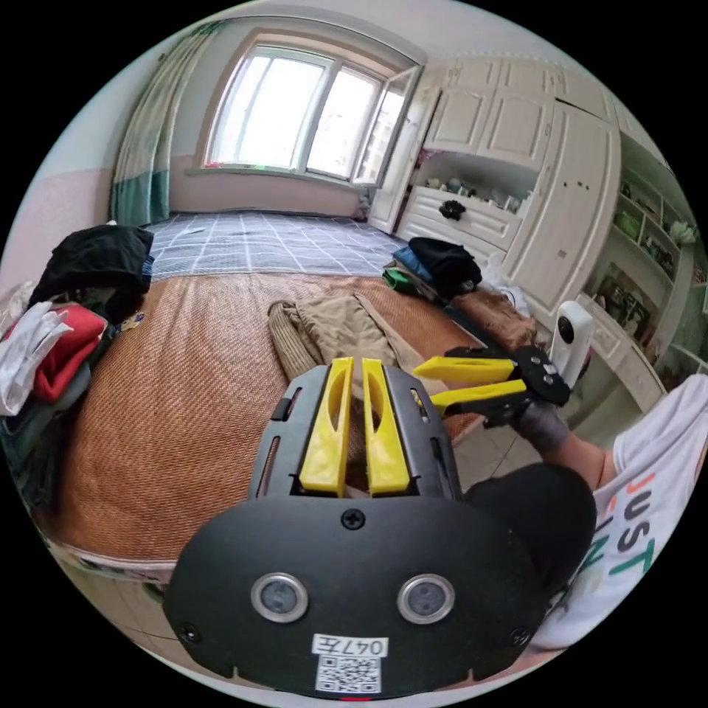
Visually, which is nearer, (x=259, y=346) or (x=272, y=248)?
(x=259, y=346)

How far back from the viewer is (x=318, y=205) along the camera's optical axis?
124.61 inches

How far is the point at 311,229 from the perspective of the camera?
2368mm

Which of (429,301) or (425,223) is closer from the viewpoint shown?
(429,301)

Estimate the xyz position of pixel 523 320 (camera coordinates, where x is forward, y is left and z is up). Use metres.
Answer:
(1.258, -1.273, 0.300)

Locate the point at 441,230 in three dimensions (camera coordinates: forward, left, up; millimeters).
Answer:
(2376, -1158, 1766)

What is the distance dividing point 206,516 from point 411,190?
388.1 cm

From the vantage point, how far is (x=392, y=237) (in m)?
2.990

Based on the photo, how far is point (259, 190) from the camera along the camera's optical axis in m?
2.495

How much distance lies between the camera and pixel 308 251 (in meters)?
1.626

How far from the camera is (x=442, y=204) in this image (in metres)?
2.164

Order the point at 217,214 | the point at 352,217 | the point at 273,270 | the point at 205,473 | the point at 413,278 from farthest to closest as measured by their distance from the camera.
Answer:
1. the point at 352,217
2. the point at 217,214
3. the point at 413,278
4. the point at 273,270
5. the point at 205,473

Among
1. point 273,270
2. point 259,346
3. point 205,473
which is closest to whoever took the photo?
point 205,473

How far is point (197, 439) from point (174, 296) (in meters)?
0.725

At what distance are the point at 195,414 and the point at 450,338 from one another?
116.1 cm

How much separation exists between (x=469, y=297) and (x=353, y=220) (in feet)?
11.233

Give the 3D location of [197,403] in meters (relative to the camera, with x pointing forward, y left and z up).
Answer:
(0.417, 0.394, -0.108)

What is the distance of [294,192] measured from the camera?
110.11 inches

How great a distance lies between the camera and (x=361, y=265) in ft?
5.316

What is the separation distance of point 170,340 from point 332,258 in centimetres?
140.5

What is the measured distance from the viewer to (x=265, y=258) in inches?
48.98

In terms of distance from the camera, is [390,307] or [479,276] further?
[479,276]

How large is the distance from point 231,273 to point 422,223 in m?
2.784
